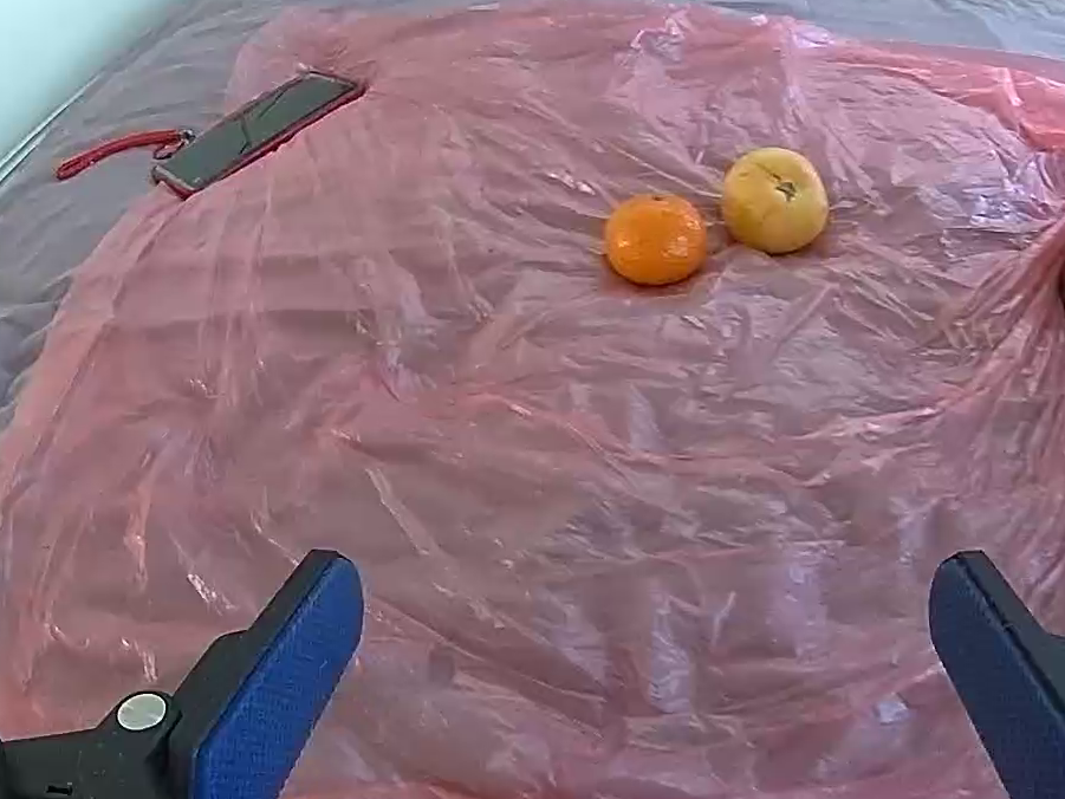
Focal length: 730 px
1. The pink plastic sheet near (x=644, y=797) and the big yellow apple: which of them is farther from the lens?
The big yellow apple.
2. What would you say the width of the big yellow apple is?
4.9 centimeters.
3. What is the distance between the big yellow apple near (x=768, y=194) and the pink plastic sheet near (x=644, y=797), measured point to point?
25.1 centimeters.
